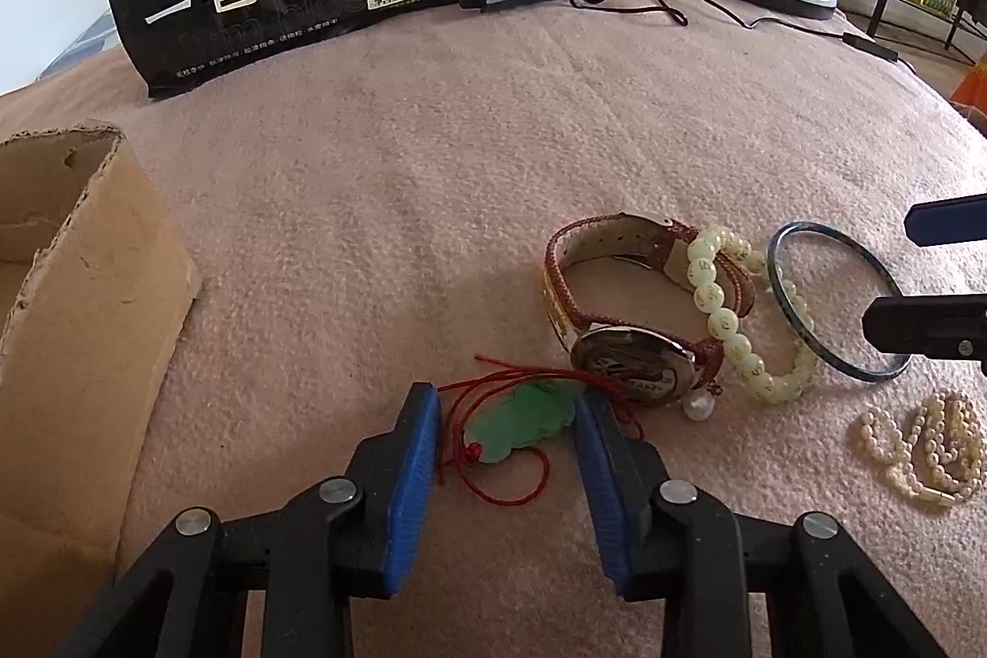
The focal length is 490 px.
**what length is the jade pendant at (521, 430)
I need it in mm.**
33 mm.

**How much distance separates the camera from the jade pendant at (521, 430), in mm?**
116 mm.

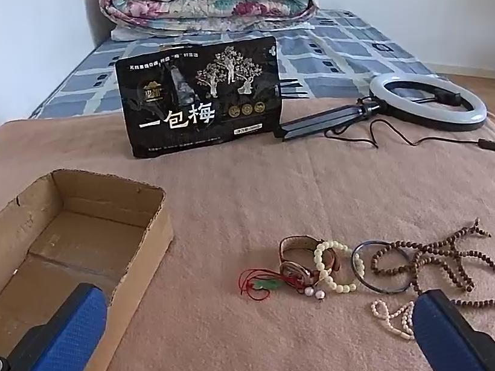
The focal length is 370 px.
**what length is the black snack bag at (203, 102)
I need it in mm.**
235 mm.

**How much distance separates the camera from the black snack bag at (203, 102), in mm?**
527 mm.

